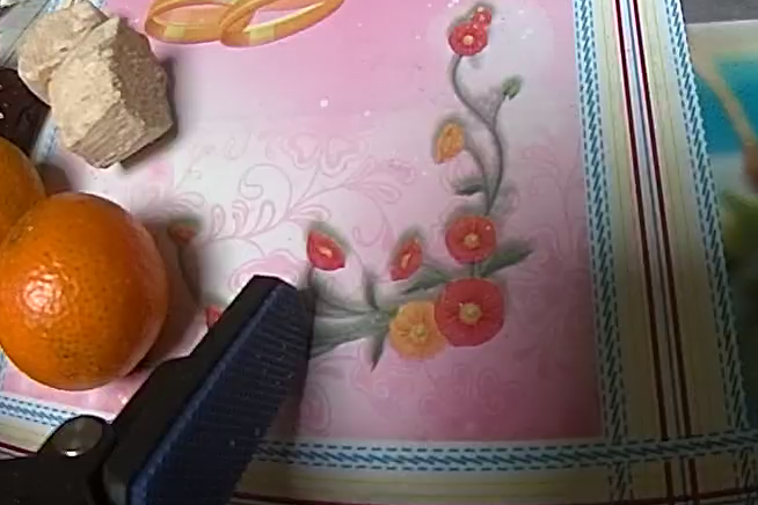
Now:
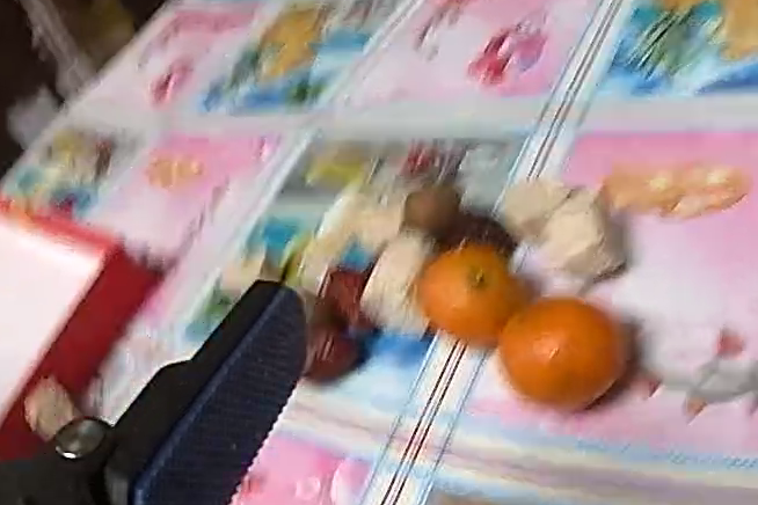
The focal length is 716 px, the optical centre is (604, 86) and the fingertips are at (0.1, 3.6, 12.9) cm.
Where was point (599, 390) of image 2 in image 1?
[136, 351]
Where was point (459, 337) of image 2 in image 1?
out of view
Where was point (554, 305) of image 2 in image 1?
[52, 213]
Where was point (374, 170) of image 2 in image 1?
out of view
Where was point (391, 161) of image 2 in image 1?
out of view
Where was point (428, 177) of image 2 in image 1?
out of view
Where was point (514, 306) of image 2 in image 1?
[11, 223]
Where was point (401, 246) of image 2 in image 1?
out of view
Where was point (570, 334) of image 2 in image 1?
[71, 261]
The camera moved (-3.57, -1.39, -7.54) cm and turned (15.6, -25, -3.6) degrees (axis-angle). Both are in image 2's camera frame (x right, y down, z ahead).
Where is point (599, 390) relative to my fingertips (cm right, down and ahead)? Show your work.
Same point in image 1: (136, 351)
Lens distortion: too large to triangulate
Depth ≈ 17.4 cm
Right of the camera ≈ -0.1 cm
Down from the camera ≈ 7.9 cm
Offset = (right, down, depth) - fingertips = (-0.1, 7.9, 17.4) - (0.1, 3.6, 12.9) = (-0.2, 4.3, 4.5) cm
Between the fingers? no
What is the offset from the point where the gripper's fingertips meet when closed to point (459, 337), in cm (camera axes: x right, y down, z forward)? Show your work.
Same point in image 1: out of view, so can't triangulate
Depth ≈ 19.8 cm
Right of the camera ≈ -4.3 cm
Down from the camera ≈ 7.4 cm
Offset = (right, down, depth) - fingertips = (-4.3, 7.4, 19.8) - (0.1, 3.6, 12.9) = (-4.4, 3.8, 6.9) cm
Between the fingers? no
